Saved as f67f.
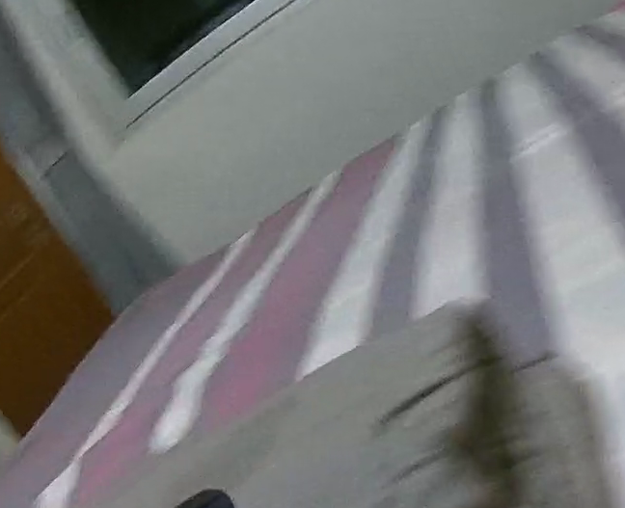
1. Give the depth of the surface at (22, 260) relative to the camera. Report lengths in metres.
about 2.31m
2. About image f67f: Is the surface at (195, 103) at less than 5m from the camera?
yes
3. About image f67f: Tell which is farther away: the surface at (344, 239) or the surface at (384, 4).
the surface at (384, 4)
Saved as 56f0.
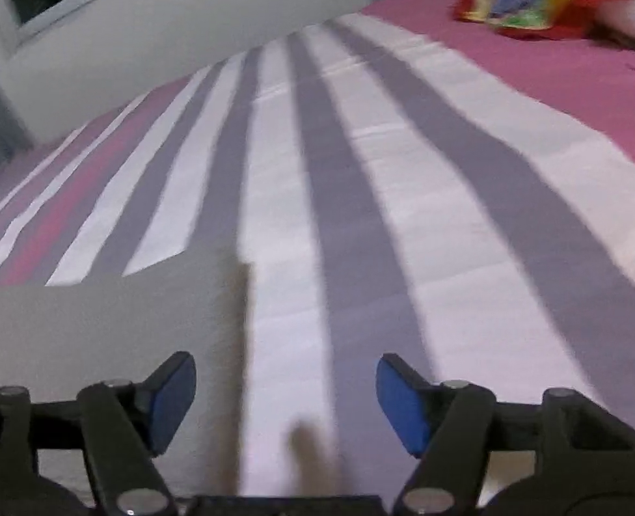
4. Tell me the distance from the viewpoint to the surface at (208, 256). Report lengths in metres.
about 0.33m
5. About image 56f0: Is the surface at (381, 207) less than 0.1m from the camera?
no
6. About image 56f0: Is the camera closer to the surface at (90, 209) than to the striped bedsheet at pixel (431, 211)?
no
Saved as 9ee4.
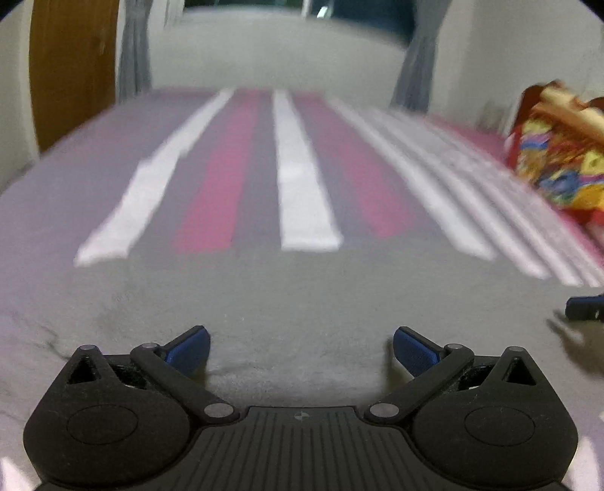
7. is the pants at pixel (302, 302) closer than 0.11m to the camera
no
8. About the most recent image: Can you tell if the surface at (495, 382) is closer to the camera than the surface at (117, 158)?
yes
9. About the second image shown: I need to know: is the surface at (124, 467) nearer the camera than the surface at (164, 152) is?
yes
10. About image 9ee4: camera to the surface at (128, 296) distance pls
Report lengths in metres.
about 0.18m
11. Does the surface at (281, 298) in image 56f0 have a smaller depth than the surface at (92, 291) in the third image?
no
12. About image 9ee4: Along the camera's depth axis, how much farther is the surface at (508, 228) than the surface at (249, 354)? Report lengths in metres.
about 0.19m
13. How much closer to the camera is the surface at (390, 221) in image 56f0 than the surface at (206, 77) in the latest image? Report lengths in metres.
1.07m
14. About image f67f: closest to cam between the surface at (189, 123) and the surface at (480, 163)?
the surface at (480, 163)
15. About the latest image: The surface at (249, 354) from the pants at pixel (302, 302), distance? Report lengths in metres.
about 0.05m
